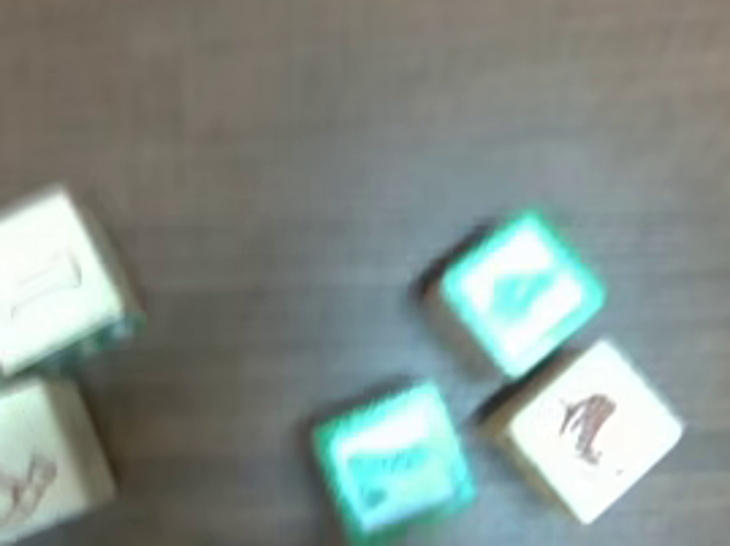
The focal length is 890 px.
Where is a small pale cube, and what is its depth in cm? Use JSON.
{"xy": [12, 457], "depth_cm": 19.0}
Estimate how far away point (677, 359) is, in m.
0.24
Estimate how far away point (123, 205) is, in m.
0.23
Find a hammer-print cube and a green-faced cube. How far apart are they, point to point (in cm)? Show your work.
Hammer-print cube: pixel (36, 273), depth ≈ 19.3 cm
Green-faced cube: pixel (392, 463), depth ≈ 19.7 cm
Offset across the image ≈ 8.9 cm
Depth offset = 19.7 - 19.3 = 0.4 cm
Straight-line distance = √(offset across the image² + depth offset²) = √(8.9² + 0.4²) = 8.9 cm
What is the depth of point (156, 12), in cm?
23.5
